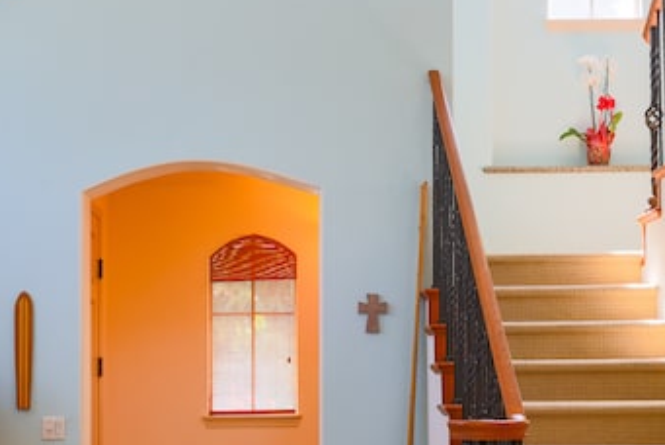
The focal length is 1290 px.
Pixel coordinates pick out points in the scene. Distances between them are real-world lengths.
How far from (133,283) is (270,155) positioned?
6.87ft

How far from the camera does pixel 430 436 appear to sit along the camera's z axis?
21.1 ft

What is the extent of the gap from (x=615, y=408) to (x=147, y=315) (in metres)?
3.63

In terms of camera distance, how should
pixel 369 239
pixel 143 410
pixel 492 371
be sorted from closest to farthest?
1. pixel 492 371
2. pixel 369 239
3. pixel 143 410

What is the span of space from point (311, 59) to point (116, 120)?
3.49ft

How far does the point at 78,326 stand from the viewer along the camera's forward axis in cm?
659

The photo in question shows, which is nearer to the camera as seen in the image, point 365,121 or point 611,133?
point 365,121

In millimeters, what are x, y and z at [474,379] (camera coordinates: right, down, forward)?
(572, 633, 5247)

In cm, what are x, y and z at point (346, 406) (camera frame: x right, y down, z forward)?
(7, 94, 660)

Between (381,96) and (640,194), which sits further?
(640,194)

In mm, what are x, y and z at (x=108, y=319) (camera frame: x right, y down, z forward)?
(-1465, 630, 8371)

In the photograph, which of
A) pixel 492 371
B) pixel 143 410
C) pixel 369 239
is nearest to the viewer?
pixel 492 371

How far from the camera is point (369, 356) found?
6.63 metres

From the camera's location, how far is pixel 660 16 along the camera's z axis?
6.91 metres

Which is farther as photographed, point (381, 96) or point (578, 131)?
point (578, 131)

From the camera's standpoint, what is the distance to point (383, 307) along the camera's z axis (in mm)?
6608

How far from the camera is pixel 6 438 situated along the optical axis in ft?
21.3

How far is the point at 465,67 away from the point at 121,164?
2.68m

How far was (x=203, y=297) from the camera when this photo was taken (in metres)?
8.46

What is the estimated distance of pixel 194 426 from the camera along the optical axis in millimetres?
8338

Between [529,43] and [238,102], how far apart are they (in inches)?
122

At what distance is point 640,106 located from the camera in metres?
9.09

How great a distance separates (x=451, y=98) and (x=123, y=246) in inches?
107
